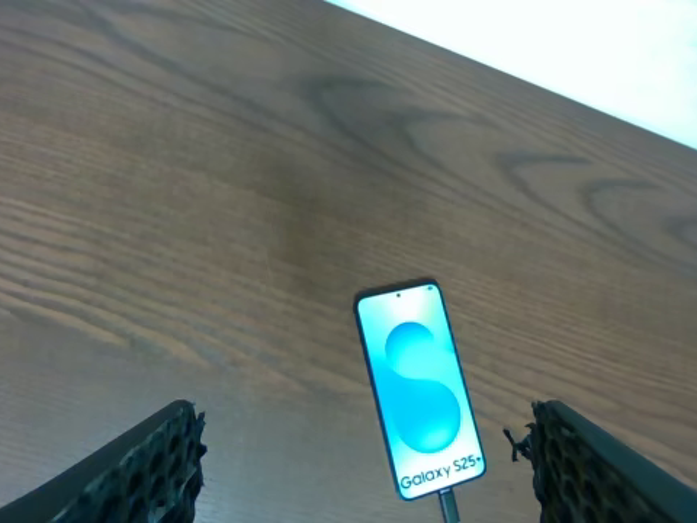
Question: How much approach distance remains between the fingertips and the phone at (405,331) in cm? Digits only.
Answer: 24.4

Question: Does the phone lie on the left-hand or right-hand side of the gripper?
Answer: right

